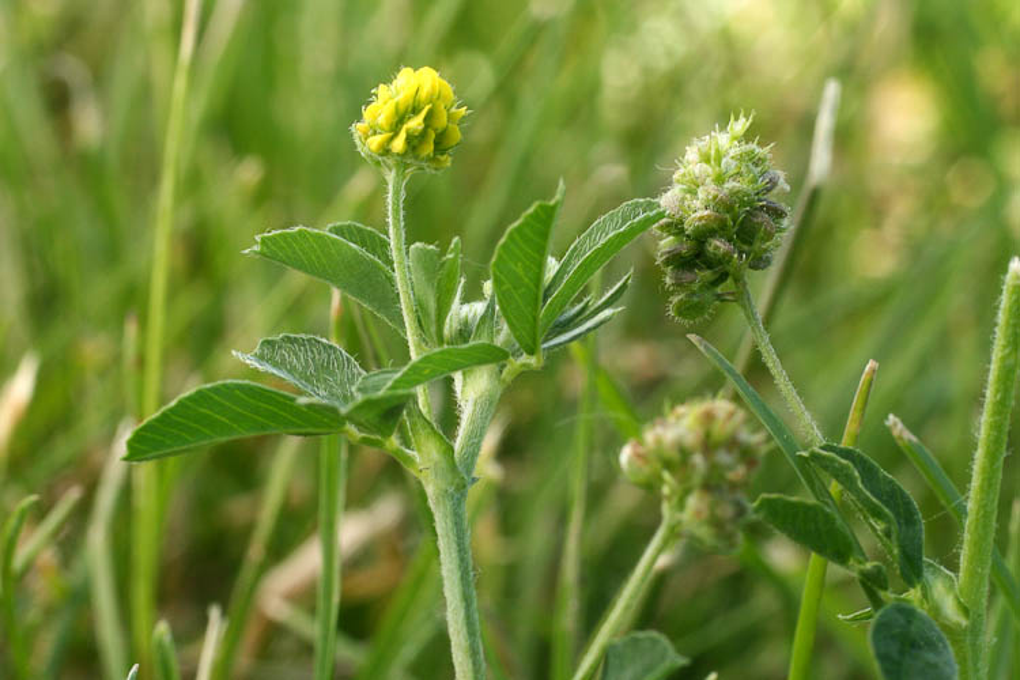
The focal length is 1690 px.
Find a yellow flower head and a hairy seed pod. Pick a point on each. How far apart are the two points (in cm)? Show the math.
Yellow flower head: at (411, 121), depth ~ 8.6 cm
Hairy seed pod: at (718, 216), depth ~ 8.8 cm
Gap in the image plane ~ 1.7 cm
Depth gap = 8.8 - 8.6 = 0.2 cm
Total distance = sqrt(gap in the image plane**2 + depth gap**2) = sqrt(1.7**2 + 0.2**2) = 1.7 cm
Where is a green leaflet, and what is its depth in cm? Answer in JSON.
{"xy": [229, 419], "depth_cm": 8.4}
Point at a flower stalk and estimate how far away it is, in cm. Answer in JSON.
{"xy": [777, 366], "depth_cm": 8.8}
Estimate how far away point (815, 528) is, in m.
0.084
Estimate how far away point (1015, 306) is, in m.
0.084
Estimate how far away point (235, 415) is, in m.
0.084
